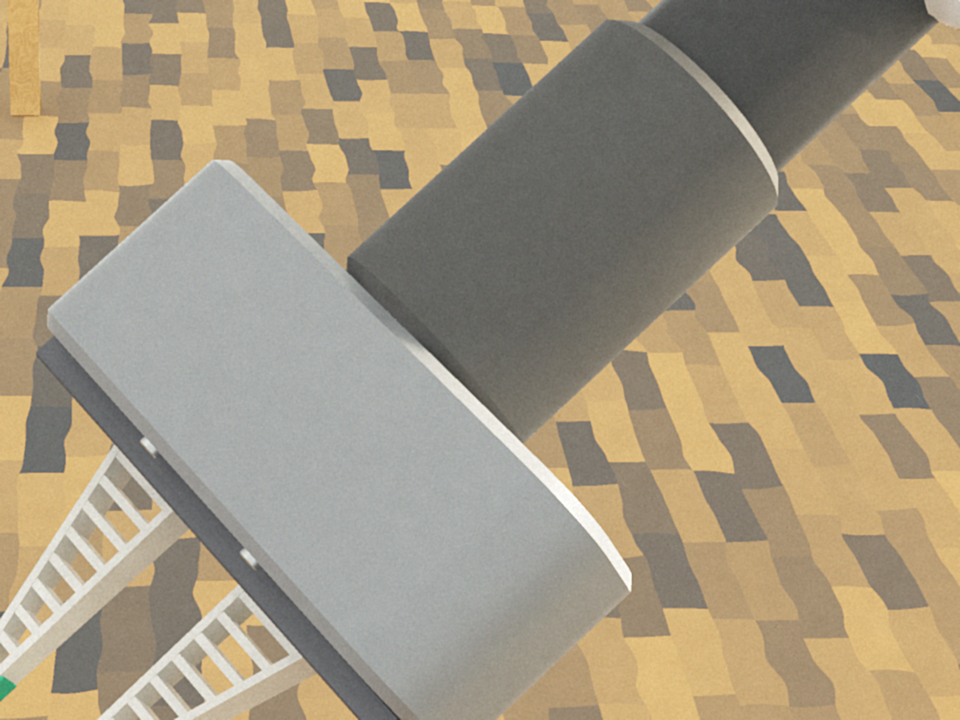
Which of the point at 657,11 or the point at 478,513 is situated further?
the point at 657,11

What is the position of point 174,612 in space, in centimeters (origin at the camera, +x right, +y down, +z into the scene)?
(-31.9, 26.4, 250.1)

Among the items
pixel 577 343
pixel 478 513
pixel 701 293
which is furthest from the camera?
pixel 701 293

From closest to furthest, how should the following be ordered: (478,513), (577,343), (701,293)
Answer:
(478,513) → (577,343) → (701,293)

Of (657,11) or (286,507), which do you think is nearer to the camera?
(286,507)

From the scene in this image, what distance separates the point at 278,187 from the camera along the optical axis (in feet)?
11.735

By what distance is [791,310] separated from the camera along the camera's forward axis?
129.21 inches

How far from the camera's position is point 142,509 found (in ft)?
8.826

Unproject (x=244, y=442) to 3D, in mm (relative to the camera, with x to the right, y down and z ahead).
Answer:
(-45, 16, 459)

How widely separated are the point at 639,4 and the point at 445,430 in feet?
13.526

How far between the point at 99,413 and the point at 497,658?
0.335ft

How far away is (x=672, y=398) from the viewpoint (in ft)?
9.902

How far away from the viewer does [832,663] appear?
8.154 feet

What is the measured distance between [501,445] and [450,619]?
34 millimetres

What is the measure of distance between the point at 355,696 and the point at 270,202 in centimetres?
10.3

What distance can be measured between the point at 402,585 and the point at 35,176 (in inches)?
126.21

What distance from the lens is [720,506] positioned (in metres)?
2.773

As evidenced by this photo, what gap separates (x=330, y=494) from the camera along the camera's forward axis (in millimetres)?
449

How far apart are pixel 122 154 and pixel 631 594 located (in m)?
1.408

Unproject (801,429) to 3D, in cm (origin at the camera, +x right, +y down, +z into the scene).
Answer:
(39.8, 8.6, 296.1)

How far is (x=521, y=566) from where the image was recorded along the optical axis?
437 millimetres

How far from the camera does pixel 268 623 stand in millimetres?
464

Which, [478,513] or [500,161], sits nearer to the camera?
[478,513]
